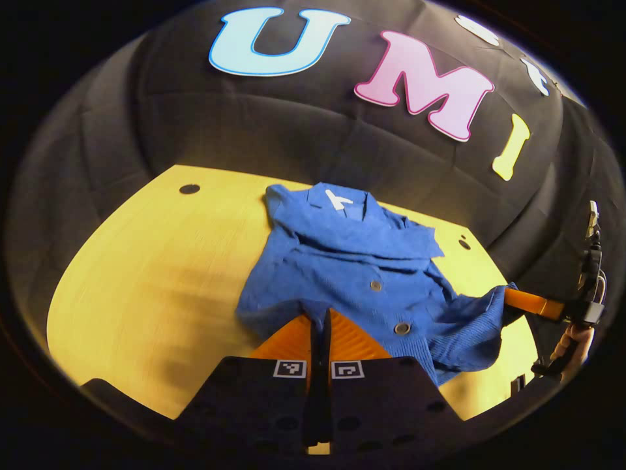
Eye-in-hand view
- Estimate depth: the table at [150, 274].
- roughly 9.7 inches
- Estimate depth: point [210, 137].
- roughly 18.2 inches
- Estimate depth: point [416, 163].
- roughly 19.6 inches
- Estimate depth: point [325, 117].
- roughly 17.6 inches
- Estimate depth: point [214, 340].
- roughly 8.0 inches
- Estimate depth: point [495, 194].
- roughly 21.9 inches
